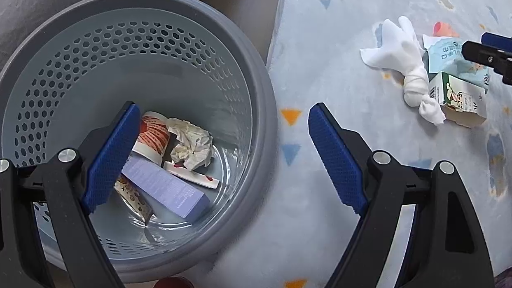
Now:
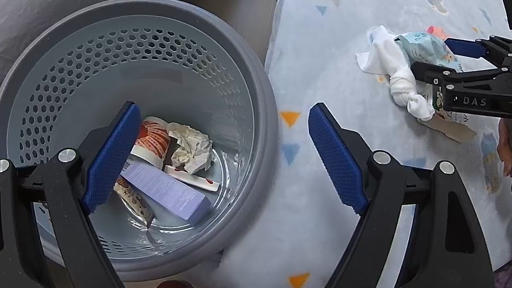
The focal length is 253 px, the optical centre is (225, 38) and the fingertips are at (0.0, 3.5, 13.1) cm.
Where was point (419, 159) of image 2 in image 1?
[425, 160]
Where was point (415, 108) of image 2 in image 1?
[431, 112]
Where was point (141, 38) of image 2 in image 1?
[139, 31]
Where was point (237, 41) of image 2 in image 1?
[237, 36]
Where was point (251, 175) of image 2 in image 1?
[248, 175]
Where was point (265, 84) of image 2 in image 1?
[265, 81]
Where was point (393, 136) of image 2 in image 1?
[399, 136]
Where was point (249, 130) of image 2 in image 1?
[248, 128]
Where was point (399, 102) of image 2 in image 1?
[410, 102]
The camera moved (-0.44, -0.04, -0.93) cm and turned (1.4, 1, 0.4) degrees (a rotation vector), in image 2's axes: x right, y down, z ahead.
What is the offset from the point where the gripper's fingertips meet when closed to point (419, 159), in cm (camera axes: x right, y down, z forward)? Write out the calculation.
Same point in image 1: (425, 160)
Lens distortion: too large to triangulate
Depth by eye ≈ 16.2 cm
Right of the camera ≈ 17.9 cm
Down from the camera ≈ 11.2 cm
From the fingertips = (right, down, depth) - fingertips = (17.9, 11.2, 16.2) - (0.0, 3.5, 13.1) = (17.9, 7.7, 3.1) cm
If I closed now, would that point be between the fingertips? no
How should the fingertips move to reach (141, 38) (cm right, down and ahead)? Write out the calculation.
Same point in image 1: (139, 31)
Lens distortion: small
Without the rotation = (139, 31) rotated by (-1.4, -1, -0.4) degrees = (134, 38)
Disparity in x = 134 - 141 = -7 px, too small to triangulate
Depth by eye ≈ 29.0 cm
Right of the camera ≈ -10.1 cm
Down from the camera ≈ 0.0 cm
From the fingertips = (right, down, depth) - fingertips = (-10.1, 0.0, 29.0) - (0.0, 3.5, 13.1) = (-10.1, -3.5, 15.9) cm
If I closed now, would that point be between the fingertips? no
